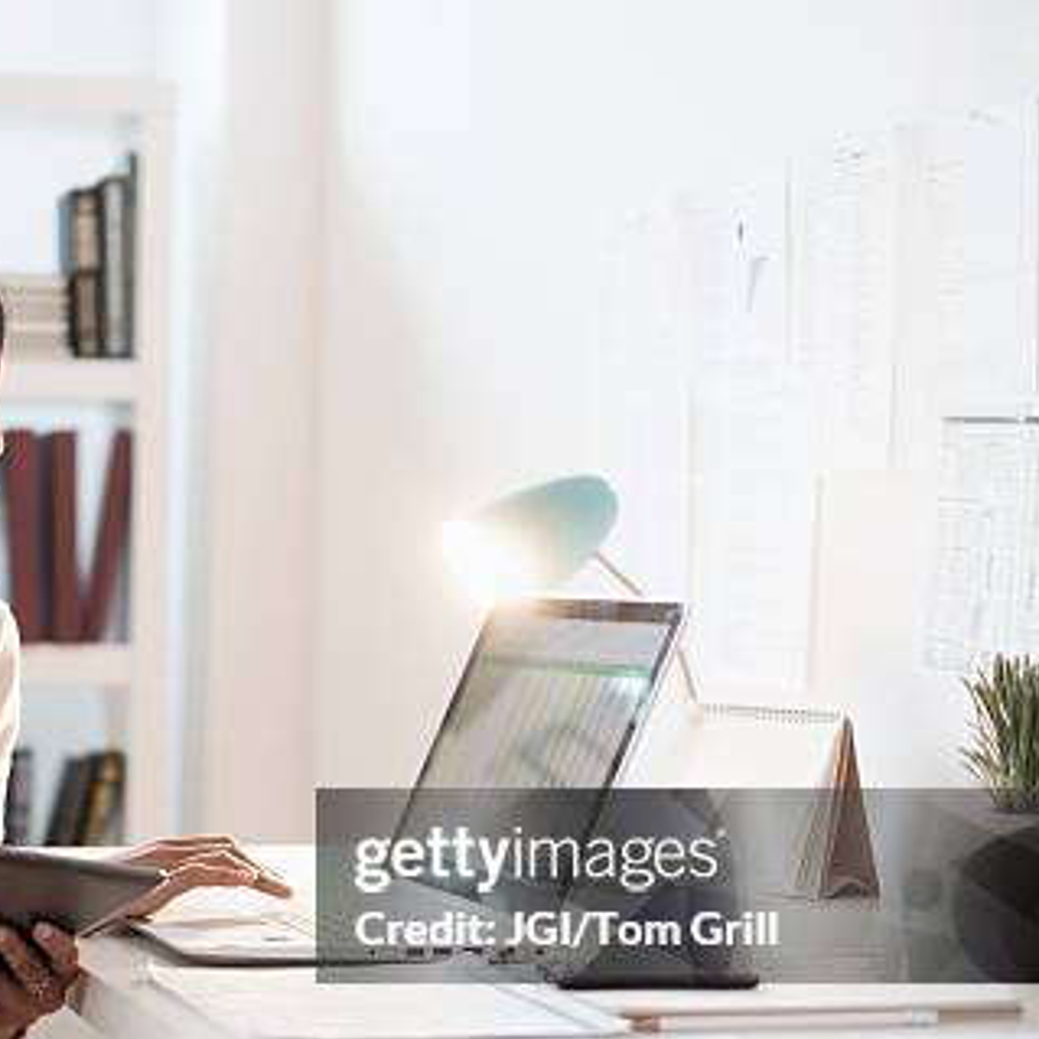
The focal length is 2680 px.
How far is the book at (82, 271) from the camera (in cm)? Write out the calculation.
Edge pixels: (82, 186), (82, 356)
Real size ≈ 22.0 cm
Size in the image = 356 − 186 = 170 px
Distance = focal length × real size / size in the image = 2680 × 22.0 / 170 = 346.8 cm
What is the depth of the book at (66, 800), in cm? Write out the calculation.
Edge pixels: (73, 755), (60, 845)
Real size ≈ 12.1 cm
Size in the image = √((73 − 60)² + (845 − 755)²) = 91 px
Distance = focal length × real size / size in the image = 2680 × 12.1 / 91 = 356.4 cm
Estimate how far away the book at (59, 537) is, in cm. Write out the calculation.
Edge pixels: (57, 432), (63, 642)
Real size ≈ 27.3 cm
Size in the image = √((63 − 57)² + (642 − 432)²) = 210 px
Distance = focal length × real size / size in the image = 2680 × 27.3 / 210 = 348.4 cm
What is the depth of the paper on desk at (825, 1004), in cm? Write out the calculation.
Edge pixels: (584, 1001), (1019, 998)
Real size ≈ 26.1 cm
Size in the image = √((1019 − 584)² + (1001 − 998)²) = 435 px
Distance = focal length × real size / size in the image = 2680 × 26.1 / 435 = 160.8 cm
